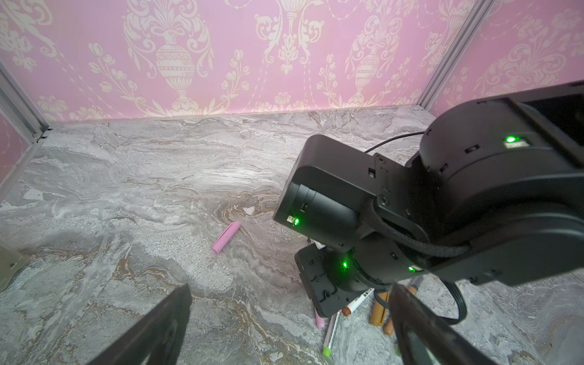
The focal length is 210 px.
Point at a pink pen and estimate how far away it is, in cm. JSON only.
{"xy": [230, 231], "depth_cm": 33.6}
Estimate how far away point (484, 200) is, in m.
0.10
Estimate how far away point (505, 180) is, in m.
0.09
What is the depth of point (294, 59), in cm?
57.1
